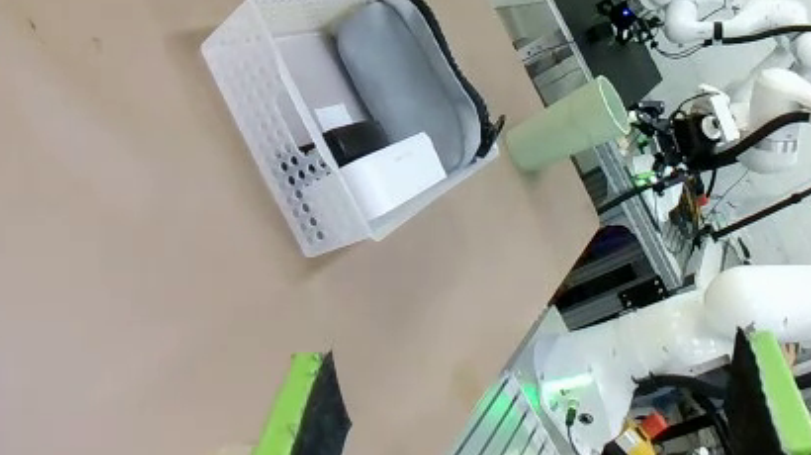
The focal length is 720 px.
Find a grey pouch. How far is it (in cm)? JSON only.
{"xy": [408, 80], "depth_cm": 70.1}
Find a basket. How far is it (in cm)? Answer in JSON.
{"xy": [271, 56], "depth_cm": 51.3}
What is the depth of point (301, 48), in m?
0.673
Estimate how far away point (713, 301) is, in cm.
92.7
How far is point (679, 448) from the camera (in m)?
1.240
